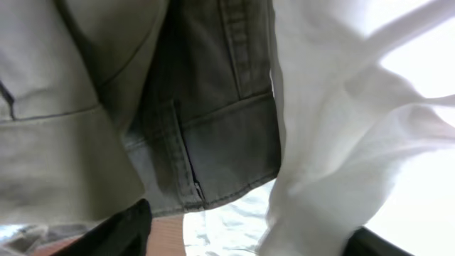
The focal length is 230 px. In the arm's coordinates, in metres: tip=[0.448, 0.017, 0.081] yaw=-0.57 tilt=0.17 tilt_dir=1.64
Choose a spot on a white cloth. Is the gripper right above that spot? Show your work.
White cloth: pixel (367, 118)
Going straight down, the gripper lands at: (227, 206)
Error right in the image: about 0.083 m
Error up in the image: about 0.022 m
Image right, in the arm's axes = (cos(yaw), sin(yaw)) = (cos(-0.57), sin(-0.57)) = (0.842, -0.540)
Image up, in the arm's axes = (-sin(yaw), cos(yaw)) = (0.540, 0.842)
Move = error right * image right + error up * image up = 0.083 * (0.842, -0.540) + 0.022 * (0.540, 0.842) = (0.082, -0.026) m
Target = tip + move = (0.448, 0.017) + (0.082, -0.026) = (0.530, -0.009) m
Distance to move = sqrt(0.082^2 + (-0.026)^2) = 0.086 m
Lined up (within 0.02 m)? 0.086 >= 0.02, so no
